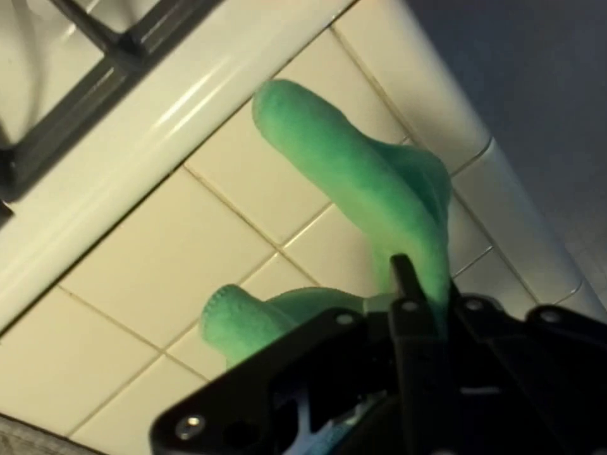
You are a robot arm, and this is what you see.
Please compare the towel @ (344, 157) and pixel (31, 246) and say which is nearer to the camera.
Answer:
the towel @ (344, 157)
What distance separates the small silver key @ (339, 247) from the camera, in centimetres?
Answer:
not in this picture
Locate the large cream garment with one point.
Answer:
not found
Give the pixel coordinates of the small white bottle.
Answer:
no small white bottle in view
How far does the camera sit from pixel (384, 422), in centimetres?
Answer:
8.6 cm
